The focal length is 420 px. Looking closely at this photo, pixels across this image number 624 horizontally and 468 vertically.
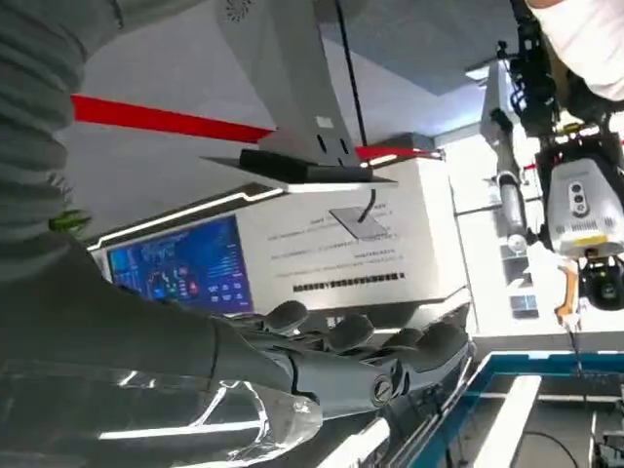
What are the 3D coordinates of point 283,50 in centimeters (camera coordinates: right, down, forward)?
(-7.1, -46.4, 107.2)

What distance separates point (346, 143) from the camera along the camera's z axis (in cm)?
114.7

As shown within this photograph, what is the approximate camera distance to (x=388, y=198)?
552.9cm

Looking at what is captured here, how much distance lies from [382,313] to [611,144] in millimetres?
4378

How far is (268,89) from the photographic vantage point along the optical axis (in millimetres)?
1109

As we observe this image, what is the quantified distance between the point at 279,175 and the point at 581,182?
1.348 m

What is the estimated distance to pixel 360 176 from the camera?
1.111 metres

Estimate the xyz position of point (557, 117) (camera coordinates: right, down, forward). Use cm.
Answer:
(106.8, -50.9, 175.5)

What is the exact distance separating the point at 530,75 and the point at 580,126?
0.312 metres

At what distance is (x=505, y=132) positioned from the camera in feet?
6.189

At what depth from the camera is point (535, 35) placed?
1.807 m

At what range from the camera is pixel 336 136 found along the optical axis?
1.130 meters

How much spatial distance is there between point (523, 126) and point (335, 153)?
1.158 meters

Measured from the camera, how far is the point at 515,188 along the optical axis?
6.097ft

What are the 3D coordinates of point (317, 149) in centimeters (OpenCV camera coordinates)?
(1.5, -21.1, 106.2)

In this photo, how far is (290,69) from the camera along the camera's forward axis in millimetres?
1071
